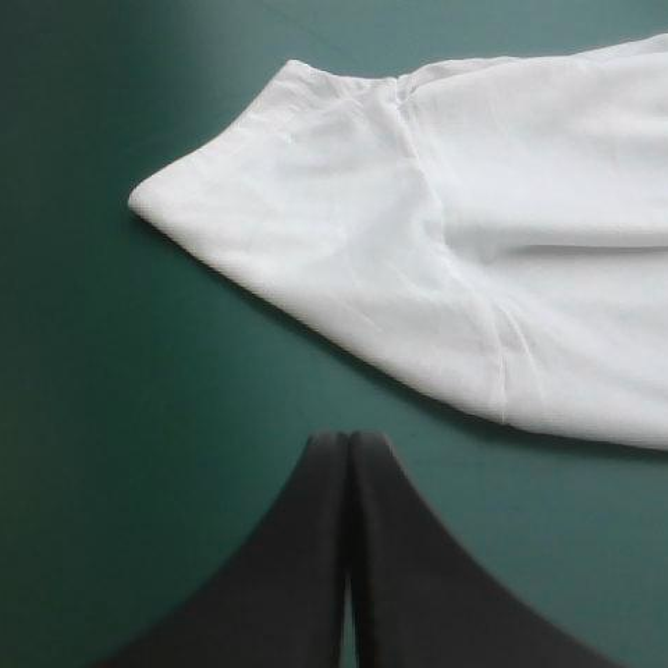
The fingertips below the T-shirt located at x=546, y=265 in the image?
yes
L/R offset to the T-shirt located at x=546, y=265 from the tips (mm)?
85 millimetres right
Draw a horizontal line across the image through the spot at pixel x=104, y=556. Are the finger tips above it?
yes
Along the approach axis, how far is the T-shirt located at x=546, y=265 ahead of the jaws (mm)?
179 millimetres
